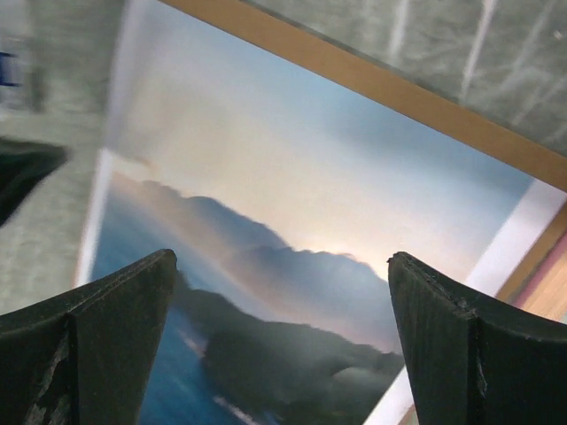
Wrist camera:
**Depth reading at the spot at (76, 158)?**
34.8 centimetres

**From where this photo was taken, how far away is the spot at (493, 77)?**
17.8 centimetres

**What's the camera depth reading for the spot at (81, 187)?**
35.2 centimetres

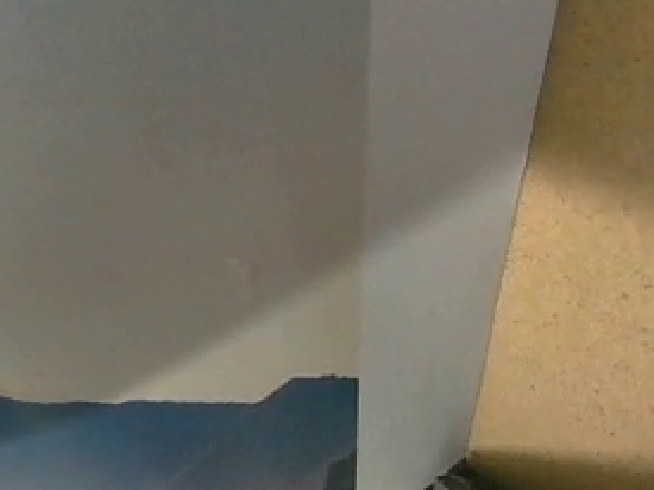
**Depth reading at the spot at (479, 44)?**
9.0 centimetres

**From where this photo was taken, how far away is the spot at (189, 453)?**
13.3 centimetres

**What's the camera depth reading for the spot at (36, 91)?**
9.3 centimetres

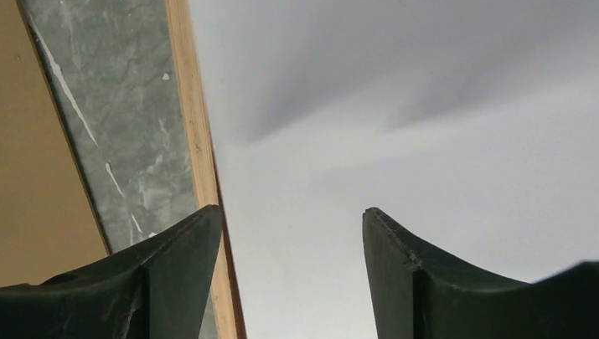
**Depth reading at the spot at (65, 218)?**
27.4 centimetres

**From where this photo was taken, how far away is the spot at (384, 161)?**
21.4 centimetres

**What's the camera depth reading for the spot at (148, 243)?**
10.2 centimetres

